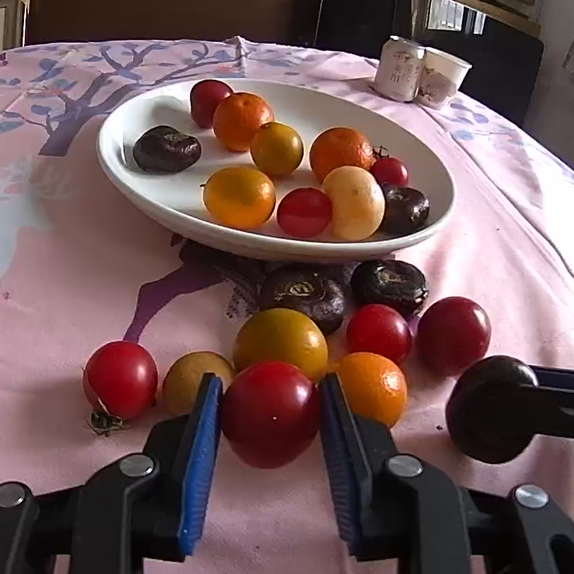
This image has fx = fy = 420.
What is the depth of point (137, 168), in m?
0.271
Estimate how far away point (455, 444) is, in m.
0.167
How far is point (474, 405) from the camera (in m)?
0.148
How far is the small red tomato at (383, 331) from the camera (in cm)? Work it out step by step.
Physical span ≈ 3.1 cm
Opposite edges: (347, 324), (412, 338)
Span in the image = √((412 − 347)² + (338 − 324)²) = 66 px
Distance = focal length × physical span ÷ span in the image = 420 × 3.1 ÷ 66 = 19.7 cm
